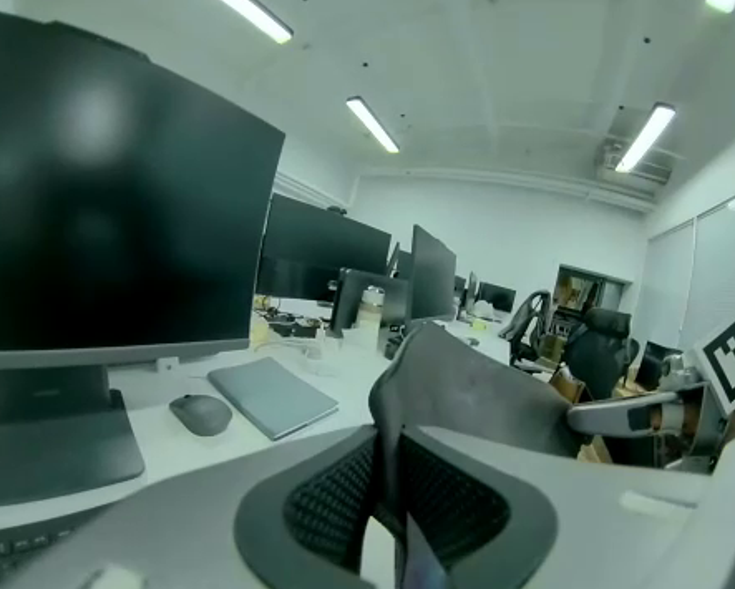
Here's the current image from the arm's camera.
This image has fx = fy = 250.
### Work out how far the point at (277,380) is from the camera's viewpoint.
Approximately 0.47 metres.

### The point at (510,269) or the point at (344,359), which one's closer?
The point at (344,359).

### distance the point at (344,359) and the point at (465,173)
Approximately 4.00 metres.

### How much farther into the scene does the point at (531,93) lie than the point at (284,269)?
Approximately 1.24 metres.

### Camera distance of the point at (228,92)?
Approximately 2.45 metres.

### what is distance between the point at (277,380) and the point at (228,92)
Approximately 3.72 metres.

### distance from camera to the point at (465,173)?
Approximately 3.65 metres.

